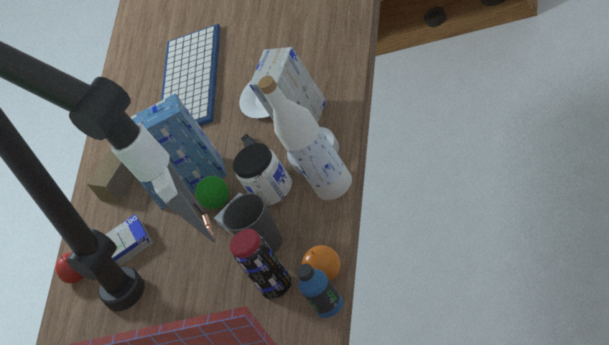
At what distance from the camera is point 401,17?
4.741m

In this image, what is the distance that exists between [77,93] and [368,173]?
1.902 m

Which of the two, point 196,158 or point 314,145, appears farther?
point 196,158

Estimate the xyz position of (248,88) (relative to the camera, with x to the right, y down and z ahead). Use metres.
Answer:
(-0.119, -0.178, 3.493)

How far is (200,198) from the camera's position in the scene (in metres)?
3.272

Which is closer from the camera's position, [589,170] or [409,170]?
[589,170]

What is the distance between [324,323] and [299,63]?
580mm

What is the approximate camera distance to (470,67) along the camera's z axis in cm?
448.4

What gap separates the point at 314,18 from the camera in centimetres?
357.0

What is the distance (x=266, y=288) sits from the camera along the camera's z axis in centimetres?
304.6

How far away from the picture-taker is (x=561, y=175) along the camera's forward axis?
4.086m

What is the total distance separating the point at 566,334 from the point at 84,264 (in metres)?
1.208

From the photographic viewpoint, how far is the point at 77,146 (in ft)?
16.511

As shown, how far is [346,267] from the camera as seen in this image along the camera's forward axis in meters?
3.047

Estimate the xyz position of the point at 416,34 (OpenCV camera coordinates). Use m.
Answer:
(0.315, -0.389, 4.665)

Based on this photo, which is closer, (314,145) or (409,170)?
(314,145)

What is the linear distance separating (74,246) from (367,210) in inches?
52.25
